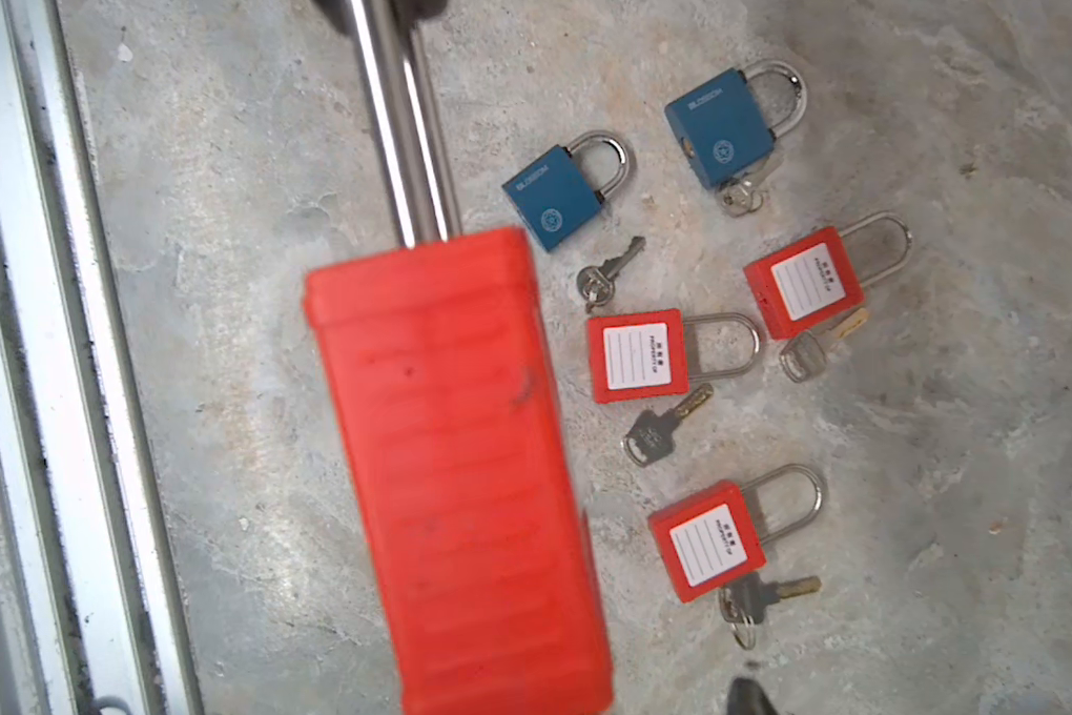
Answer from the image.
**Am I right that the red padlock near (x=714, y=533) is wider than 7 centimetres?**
no

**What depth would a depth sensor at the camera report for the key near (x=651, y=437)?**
I'd estimate 35.8 centimetres.

